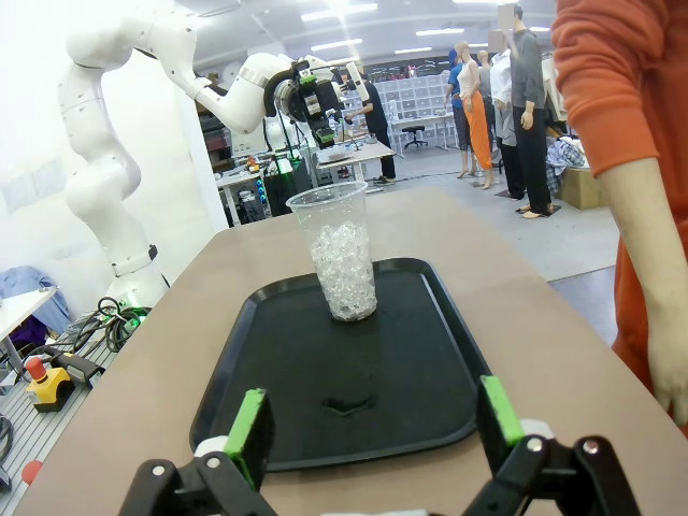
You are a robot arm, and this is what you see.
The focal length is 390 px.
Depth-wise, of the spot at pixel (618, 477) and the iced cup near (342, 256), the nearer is the spot at pixel (618, 477).
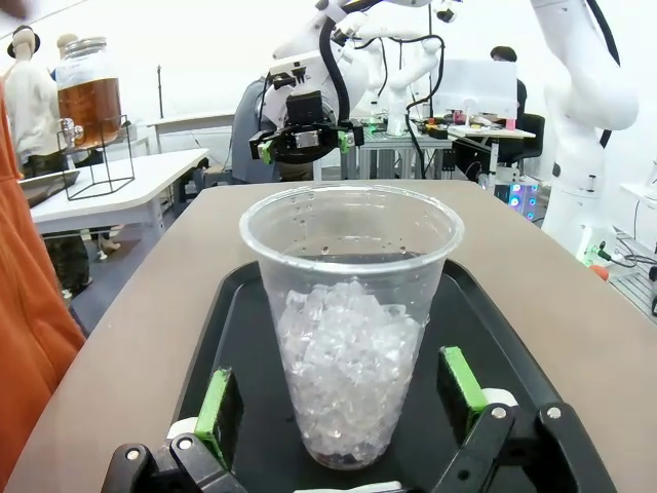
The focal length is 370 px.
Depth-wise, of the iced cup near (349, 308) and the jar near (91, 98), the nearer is the iced cup.
